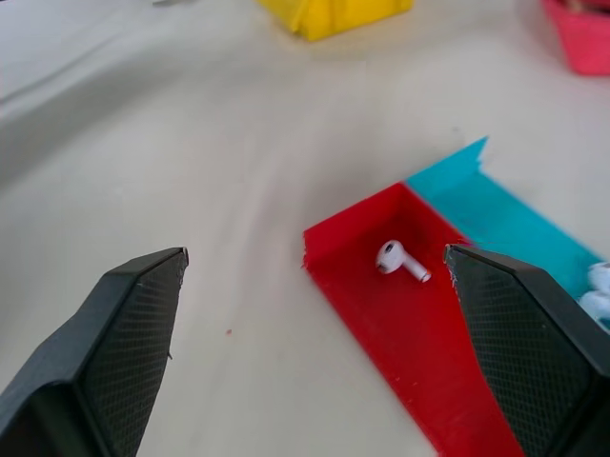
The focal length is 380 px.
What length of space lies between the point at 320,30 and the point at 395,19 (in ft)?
0.33

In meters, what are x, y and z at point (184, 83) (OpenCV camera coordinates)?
(-0.124, -0.153, 0.400)

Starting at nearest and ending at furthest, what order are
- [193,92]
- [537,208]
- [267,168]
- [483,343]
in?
[483,343] < [537,208] < [267,168] < [193,92]

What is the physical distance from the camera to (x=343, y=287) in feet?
0.73

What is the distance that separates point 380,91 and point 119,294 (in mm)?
341

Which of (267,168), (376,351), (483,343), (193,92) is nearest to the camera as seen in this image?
(483,343)

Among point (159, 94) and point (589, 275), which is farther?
point (159, 94)

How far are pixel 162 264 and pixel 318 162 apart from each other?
0.763 ft

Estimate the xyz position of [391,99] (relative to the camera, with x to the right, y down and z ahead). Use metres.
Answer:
(0.084, -0.119, 0.350)

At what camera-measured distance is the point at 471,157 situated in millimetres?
258

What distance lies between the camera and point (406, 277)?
22.3 centimetres

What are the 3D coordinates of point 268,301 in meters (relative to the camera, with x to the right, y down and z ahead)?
(-0.020, 0.046, 0.236)

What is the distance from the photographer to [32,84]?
43.0 cm

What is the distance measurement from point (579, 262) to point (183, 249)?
0.23 meters

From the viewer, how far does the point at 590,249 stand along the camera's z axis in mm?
225

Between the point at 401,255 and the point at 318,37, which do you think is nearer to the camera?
the point at 401,255

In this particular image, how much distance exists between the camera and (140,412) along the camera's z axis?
71 millimetres

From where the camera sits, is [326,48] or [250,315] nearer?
[250,315]

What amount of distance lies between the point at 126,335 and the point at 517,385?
0.07 m

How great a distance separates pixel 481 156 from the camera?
29.0 cm

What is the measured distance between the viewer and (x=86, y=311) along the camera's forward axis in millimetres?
65

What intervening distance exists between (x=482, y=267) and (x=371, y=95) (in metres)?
0.30

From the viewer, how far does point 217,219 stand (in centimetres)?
28.2
